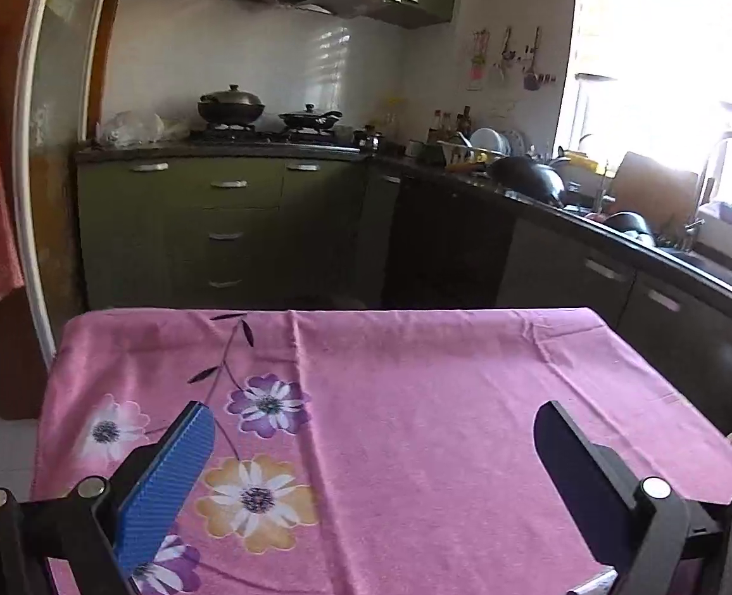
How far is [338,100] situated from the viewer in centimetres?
203.3

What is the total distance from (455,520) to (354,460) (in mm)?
79

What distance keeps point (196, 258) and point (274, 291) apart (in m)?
0.401

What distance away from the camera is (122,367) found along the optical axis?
27.7 centimetres

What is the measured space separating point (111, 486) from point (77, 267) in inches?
65.00

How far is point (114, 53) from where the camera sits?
134.9 centimetres

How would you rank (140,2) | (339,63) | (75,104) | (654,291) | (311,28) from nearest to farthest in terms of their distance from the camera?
(654,291) → (75,104) → (140,2) → (311,28) → (339,63)

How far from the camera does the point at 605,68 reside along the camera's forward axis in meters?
1.204

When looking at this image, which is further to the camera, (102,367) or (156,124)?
(156,124)

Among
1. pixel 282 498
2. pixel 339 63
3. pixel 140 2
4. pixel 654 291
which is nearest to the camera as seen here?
pixel 282 498

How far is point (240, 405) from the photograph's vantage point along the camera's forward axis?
0.275 m

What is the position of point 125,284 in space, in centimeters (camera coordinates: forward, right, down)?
(142.3, -101.5, -5.4)

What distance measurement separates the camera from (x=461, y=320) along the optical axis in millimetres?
404

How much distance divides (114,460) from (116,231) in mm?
1444

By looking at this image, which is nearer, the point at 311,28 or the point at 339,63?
the point at 311,28

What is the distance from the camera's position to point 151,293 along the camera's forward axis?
1495mm

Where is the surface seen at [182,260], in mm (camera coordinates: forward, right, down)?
(1507, -770, -157)

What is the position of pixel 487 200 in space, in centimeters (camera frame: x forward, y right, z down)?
(112.5, 37.1, -29.6)

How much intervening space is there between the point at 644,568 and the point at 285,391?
281 mm

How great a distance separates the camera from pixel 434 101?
1.962m

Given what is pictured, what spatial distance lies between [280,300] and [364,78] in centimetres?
138.7

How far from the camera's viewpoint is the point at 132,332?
0.991 ft

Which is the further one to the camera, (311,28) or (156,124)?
(311,28)
